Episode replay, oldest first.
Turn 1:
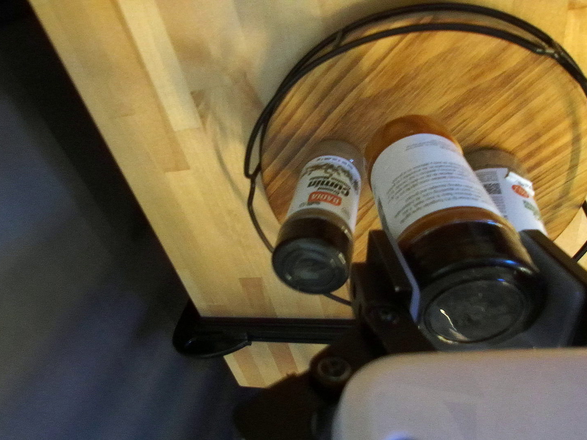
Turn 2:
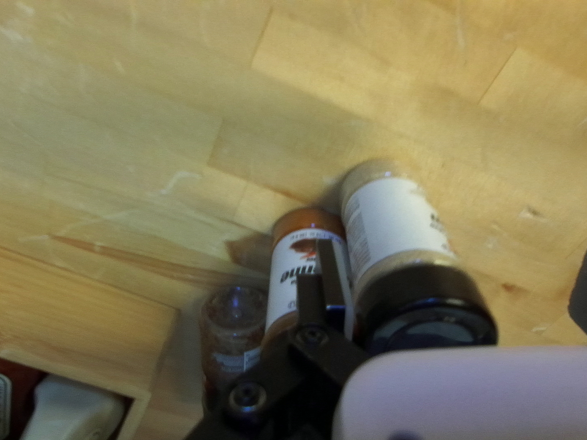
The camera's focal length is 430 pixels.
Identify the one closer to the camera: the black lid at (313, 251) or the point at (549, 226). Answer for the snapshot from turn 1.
the black lid at (313, 251)
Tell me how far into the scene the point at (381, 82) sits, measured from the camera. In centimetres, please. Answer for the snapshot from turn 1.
27.5 cm
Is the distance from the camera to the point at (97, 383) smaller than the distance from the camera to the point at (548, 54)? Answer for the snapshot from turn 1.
no
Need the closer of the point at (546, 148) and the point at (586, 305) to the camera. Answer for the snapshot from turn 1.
the point at (586, 305)
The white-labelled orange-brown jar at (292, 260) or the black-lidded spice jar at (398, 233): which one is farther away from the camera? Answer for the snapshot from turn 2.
the white-labelled orange-brown jar
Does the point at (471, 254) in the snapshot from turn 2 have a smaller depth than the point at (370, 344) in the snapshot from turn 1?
no
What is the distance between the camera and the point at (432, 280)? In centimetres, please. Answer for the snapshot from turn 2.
14.3 cm
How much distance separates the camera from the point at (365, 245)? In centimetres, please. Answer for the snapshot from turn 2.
17.7 cm
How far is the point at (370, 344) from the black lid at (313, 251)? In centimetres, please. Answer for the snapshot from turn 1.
12.1 cm
